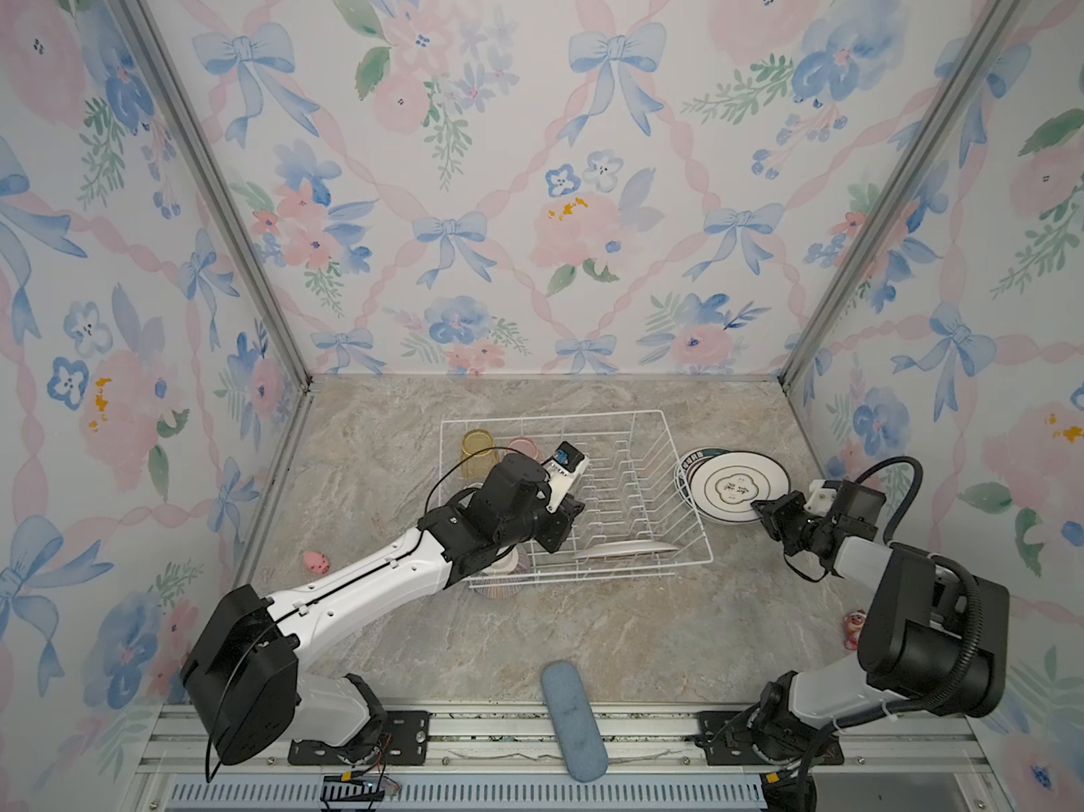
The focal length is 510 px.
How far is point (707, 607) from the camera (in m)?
0.884
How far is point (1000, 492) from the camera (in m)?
0.712
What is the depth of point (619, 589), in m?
0.907
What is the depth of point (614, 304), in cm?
111.3
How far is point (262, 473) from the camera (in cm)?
109.4
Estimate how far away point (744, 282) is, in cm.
106.2
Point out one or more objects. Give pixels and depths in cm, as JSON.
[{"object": "white plate in rack", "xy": [632, 546], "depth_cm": 81.8}, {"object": "yellow translucent plastic cup", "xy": [477, 441], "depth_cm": 98.8}, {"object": "white wire dish rack", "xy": [642, 511], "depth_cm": 98.0}, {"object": "blue oval sponge", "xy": [567, 701], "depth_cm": 76.3}, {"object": "white ribbed bowl", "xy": [507, 564], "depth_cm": 85.3}, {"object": "pink translucent plastic cup", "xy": [522, 444], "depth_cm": 96.8}]
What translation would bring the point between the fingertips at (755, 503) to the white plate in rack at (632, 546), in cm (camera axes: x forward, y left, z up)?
-13.0, 25.8, -5.0
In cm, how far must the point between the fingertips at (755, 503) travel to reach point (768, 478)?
6.5
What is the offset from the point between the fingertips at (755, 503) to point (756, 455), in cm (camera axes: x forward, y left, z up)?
5.3, -2.8, 8.8
